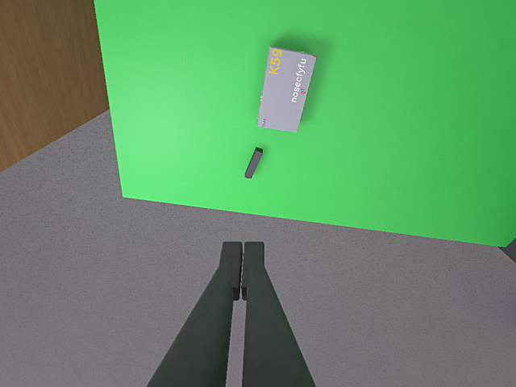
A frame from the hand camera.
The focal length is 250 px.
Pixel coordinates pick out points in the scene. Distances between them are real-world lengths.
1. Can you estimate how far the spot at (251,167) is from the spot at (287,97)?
130 mm.
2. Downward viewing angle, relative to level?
56°.
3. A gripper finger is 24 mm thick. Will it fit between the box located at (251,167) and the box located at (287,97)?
Yes.
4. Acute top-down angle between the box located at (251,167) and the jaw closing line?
68°.
